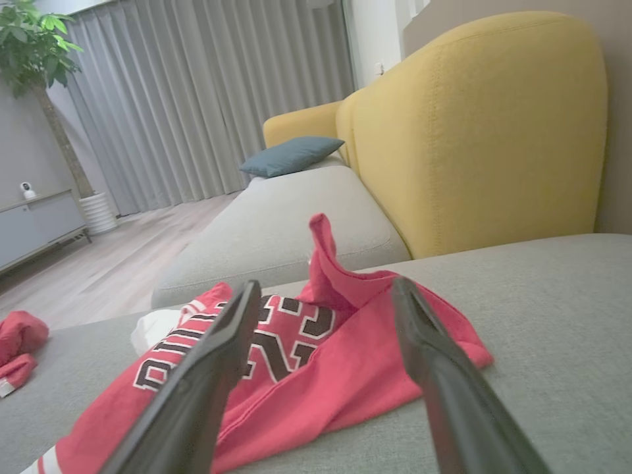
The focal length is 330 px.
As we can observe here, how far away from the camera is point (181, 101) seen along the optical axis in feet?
11.73

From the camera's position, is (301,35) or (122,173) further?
(122,173)

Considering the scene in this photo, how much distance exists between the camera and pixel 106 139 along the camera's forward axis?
370.6cm

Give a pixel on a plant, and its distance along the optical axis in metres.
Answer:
(24, 45), 2.684 metres

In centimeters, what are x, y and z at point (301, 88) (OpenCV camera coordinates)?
(-14.7, -154.1, 351.7)

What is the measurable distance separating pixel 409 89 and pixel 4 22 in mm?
3672

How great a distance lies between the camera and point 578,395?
8.01 inches

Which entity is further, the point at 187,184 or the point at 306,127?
the point at 187,184

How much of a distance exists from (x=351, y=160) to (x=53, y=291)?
184.3cm

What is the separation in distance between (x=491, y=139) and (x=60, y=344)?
0.69 m

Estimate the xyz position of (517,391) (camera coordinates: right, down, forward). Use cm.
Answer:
(14.2, 10.8, 21.6)

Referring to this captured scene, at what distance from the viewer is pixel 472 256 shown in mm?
442

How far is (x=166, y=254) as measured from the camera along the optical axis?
206.4 cm

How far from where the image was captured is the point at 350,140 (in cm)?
170.8

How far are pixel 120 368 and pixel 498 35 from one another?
0.66 meters

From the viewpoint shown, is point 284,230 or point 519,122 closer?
point 519,122

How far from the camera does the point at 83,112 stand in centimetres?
362.7

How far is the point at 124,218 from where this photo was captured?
374.5 centimetres
